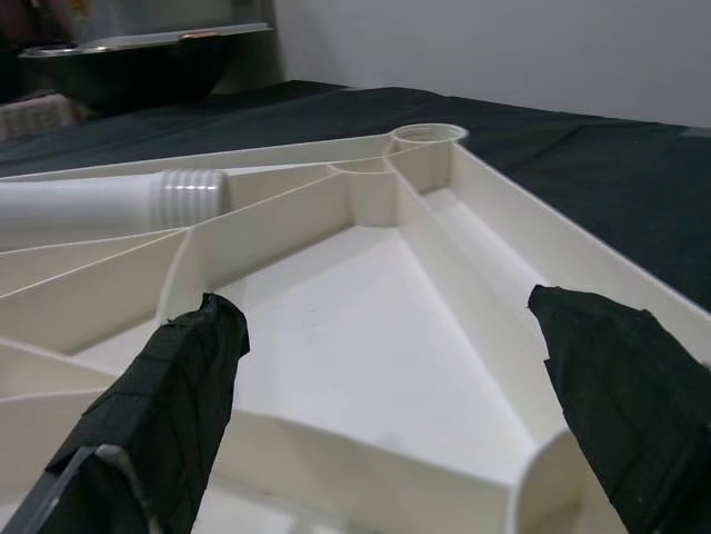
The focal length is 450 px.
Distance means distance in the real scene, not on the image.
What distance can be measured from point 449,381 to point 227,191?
167mm

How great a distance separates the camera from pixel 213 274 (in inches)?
9.13

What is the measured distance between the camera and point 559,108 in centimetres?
51.0

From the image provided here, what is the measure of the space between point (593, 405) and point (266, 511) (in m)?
0.096

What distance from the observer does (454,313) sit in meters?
0.201

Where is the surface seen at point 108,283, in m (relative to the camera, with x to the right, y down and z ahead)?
(-0.117, 0.007, 0.204)

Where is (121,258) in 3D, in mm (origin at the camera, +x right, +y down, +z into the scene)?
(-111, -4, 205)

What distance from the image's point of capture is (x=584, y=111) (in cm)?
49.2

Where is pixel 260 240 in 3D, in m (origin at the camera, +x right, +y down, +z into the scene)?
(-0.057, -0.015, 0.249)

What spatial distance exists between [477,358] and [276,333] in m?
0.086

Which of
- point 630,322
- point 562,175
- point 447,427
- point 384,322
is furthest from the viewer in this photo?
point 562,175

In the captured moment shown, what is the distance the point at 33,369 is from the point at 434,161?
261 mm

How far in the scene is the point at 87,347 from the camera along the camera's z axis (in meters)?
0.202

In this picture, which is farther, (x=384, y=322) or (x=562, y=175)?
(x=562, y=175)

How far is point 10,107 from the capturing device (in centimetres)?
79.9

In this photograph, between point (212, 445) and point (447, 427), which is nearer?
point (212, 445)

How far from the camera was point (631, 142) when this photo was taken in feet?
1.467

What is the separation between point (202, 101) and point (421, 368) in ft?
2.453

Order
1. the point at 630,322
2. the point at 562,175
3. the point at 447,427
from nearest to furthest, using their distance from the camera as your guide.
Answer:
the point at 630,322, the point at 447,427, the point at 562,175

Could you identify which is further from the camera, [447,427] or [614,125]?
[614,125]

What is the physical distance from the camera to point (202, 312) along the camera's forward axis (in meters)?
0.091

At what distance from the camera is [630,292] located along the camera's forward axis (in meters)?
0.177

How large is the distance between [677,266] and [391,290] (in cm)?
15.7
